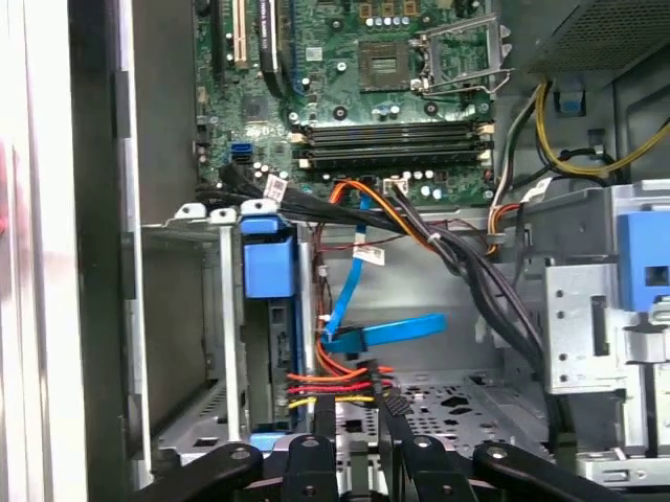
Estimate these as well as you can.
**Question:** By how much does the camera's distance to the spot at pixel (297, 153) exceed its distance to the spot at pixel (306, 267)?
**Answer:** 0.113 metres

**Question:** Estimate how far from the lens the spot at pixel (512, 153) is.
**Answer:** 0.339 metres

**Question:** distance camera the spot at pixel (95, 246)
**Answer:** 0.189 metres

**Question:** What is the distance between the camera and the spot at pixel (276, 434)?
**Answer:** 0.201 metres

